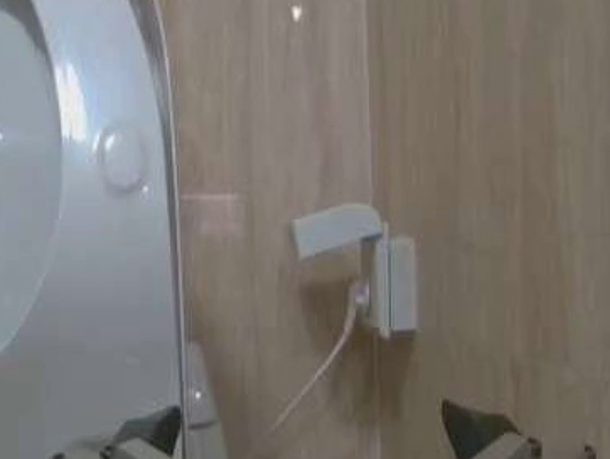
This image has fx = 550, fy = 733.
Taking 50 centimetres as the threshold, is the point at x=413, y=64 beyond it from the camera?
yep
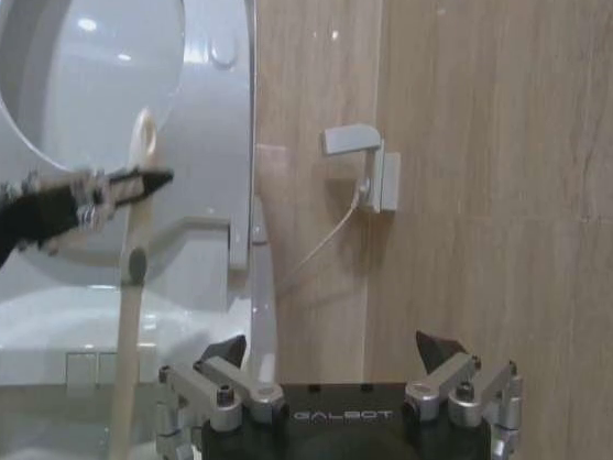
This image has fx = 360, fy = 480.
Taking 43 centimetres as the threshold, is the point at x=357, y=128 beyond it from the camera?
yep
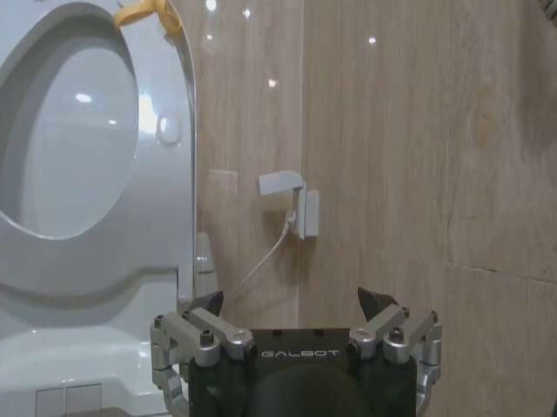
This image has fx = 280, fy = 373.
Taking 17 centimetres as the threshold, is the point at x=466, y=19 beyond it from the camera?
yep
